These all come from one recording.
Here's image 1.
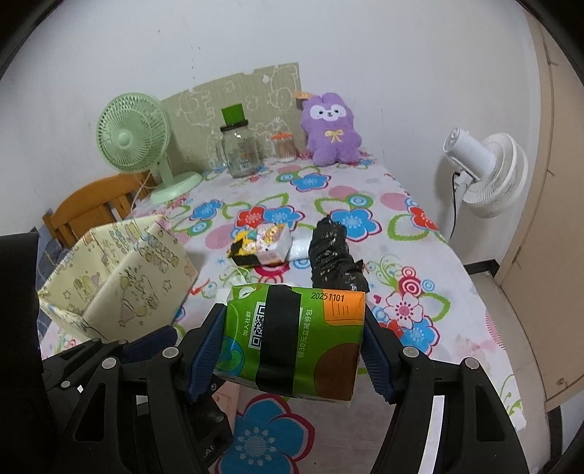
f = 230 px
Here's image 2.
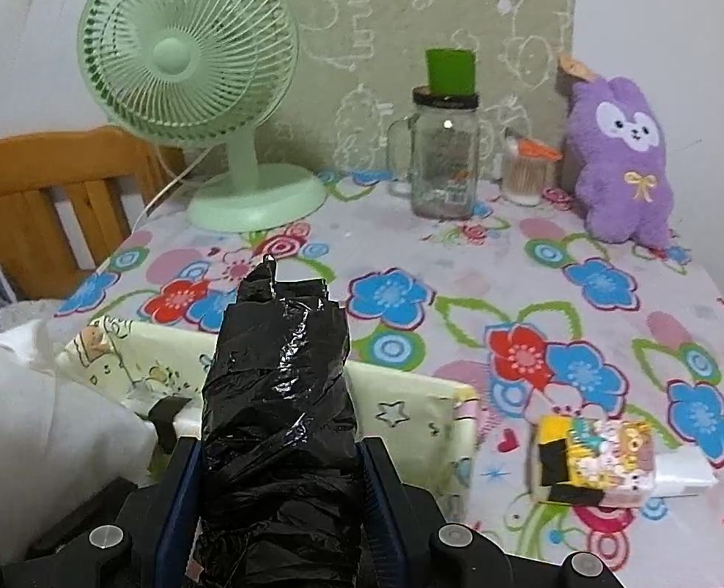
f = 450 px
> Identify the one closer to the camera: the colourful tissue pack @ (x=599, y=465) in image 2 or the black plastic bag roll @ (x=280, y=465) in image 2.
the black plastic bag roll
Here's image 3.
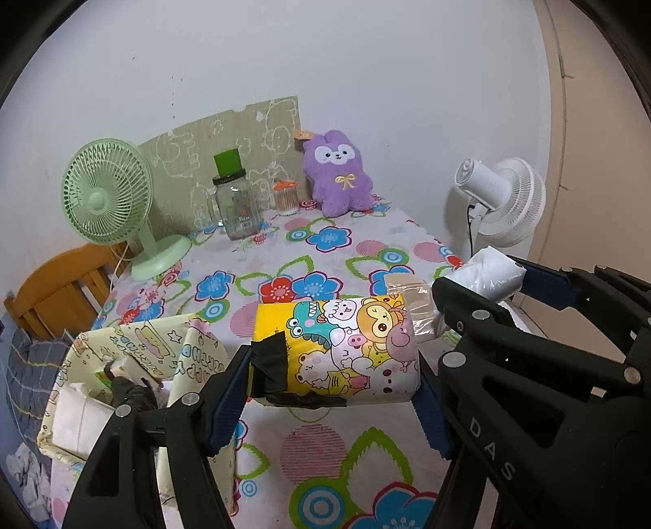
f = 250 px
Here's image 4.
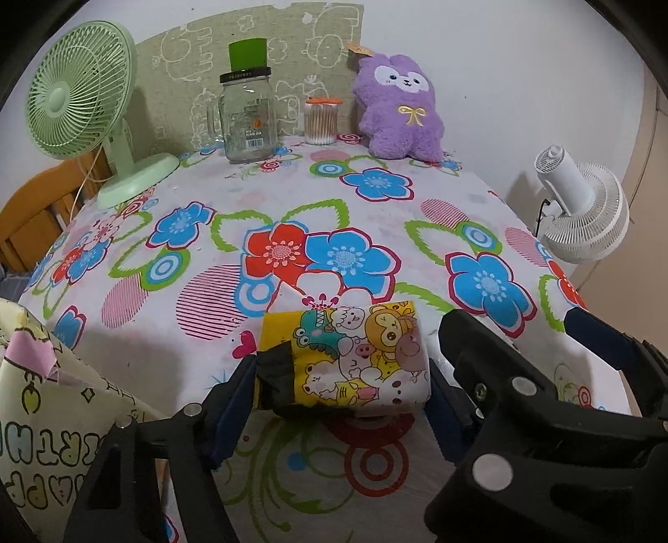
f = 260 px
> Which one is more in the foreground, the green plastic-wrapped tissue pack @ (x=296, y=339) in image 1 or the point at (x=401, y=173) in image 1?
the green plastic-wrapped tissue pack @ (x=296, y=339) in image 1
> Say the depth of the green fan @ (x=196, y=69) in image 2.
about 34.1 cm
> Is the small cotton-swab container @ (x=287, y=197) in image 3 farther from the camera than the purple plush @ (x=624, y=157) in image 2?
yes
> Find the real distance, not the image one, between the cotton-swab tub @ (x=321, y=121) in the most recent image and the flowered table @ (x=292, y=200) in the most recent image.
about 20.2 cm
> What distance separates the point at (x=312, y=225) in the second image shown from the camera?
about 48.7 cm
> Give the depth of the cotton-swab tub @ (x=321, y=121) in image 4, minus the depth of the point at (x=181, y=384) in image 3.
20.1 cm
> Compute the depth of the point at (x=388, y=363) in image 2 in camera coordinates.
about 31.7 cm
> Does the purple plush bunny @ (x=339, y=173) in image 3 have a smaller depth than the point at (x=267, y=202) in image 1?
no
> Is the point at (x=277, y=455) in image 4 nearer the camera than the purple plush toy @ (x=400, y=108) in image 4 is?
yes
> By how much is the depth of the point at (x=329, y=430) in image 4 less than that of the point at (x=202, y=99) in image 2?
25.5 cm
